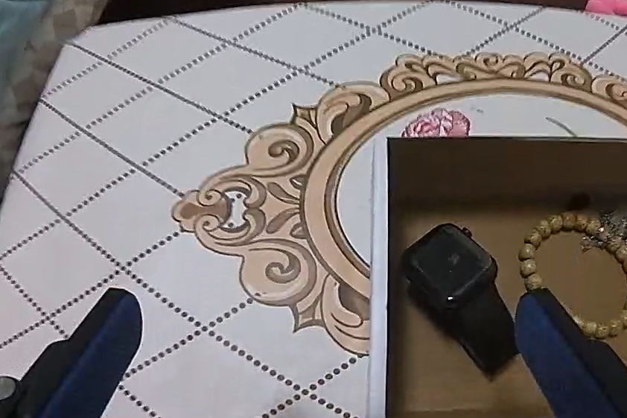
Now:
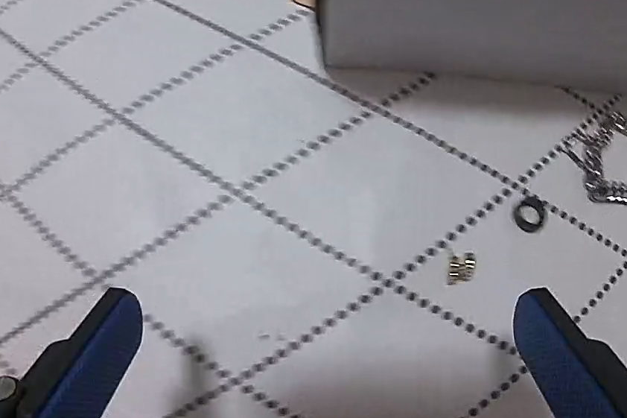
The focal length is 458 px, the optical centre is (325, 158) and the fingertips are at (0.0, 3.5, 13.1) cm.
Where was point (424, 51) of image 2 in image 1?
[457, 416]
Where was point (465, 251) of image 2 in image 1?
out of view
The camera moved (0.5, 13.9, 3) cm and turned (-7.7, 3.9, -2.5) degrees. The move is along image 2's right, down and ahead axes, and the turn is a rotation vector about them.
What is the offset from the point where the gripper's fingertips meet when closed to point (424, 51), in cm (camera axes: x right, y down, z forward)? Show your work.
Match in image 1: (457, 416)
Lens distortion: too large to triangulate
Depth by eye ~ 17.2 cm
Right of the camera ~ 3.8 cm
Down from the camera ~ -4.2 cm
Offset = (right, down, depth) - fingertips = (3.8, -4.2, 17.2) - (0.0, 3.5, 13.1) = (3.8, -7.7, 4.1) cm
Between the fingers? no
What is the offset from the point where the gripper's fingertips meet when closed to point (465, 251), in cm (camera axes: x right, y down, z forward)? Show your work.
Match in image 1: out of view, so can't triangulate
Depth by eye ~ 16.1 cm
Right of the camera ~ 5.2 cm
Down from the camera ~ 3.4 cm
Offset = (right, down, depth) - fingertips = (5.2, 3.4, 16.1) - (0.0, 3.5, 13.1) = (5.2, -0.1, 3.0) cm
Between the fingers? no
